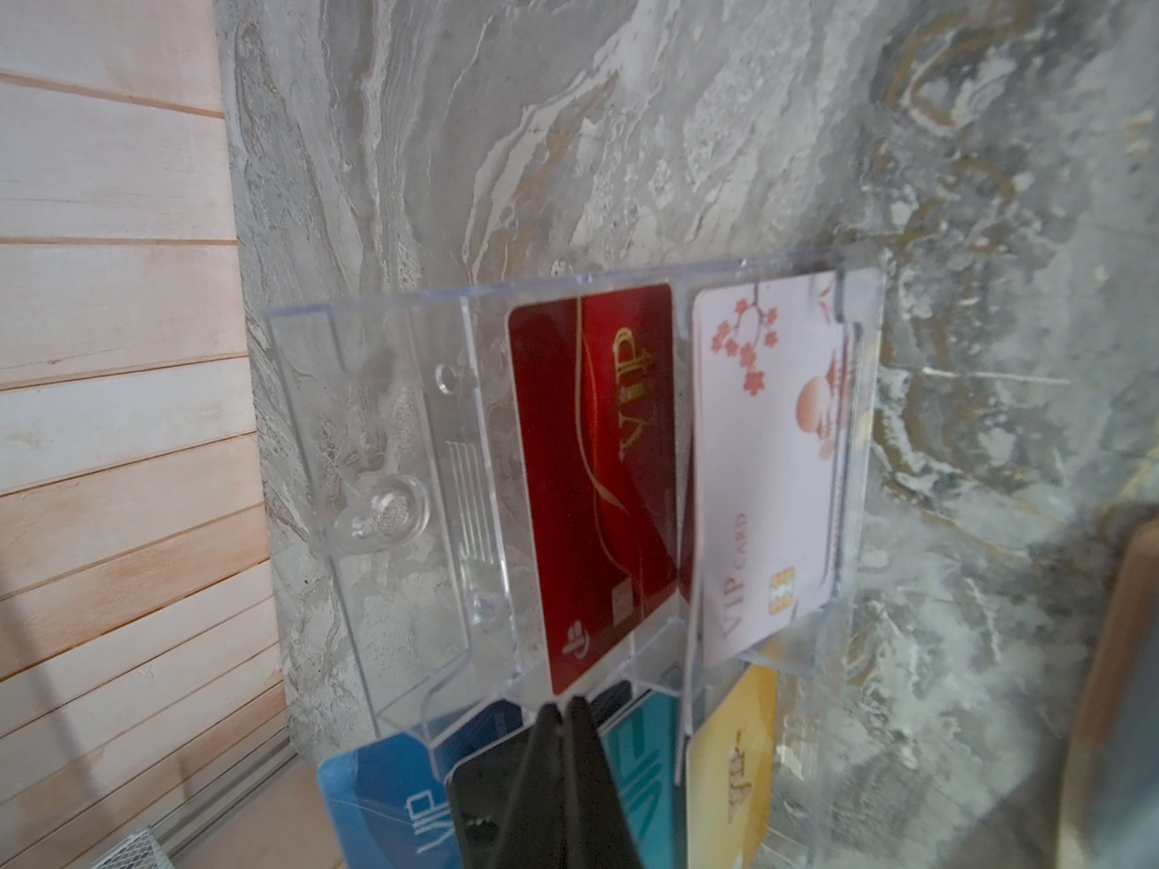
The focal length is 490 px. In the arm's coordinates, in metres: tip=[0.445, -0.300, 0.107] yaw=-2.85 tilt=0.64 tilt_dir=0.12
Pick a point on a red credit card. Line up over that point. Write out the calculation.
Red credit card: pixel (593, 348)
Spot straight below the gripper: (673, 585)
Gap right in the image ≈ -0.016 m
Gap up in the image ≈ 0.062 m
Image right, in the arm's axes = (cos(yaw), sin(yaw)) = (cos(-2.85), sin(-2.85)) = (-0.958, -0.287)
Image up, in the arm's axes = (-sin(yaw), cos(yaw)) = (0.287, -0.958)
Move = gap right * image right + gap up * image up = -0.016 * (-0.958, -0.287) + 0.062 * (0.287, -0.958) = (0.033, -0.055) m
Goal = tip + move = (0.445, -0.300) + (0.033, -0.055) = (0.478, -0.355) m
Length of the move = sqrt(0.033^2 + (-0.055)^2) = 0.064 m
Already lined up (within 0.02 m)? 0.064 >= 0.02, so no
